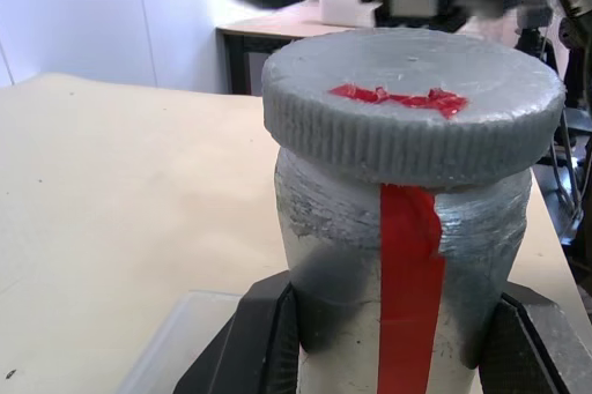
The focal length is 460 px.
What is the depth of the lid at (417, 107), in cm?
6.7
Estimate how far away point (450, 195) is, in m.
0.06
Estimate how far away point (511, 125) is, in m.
0.06
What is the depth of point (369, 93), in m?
0.06
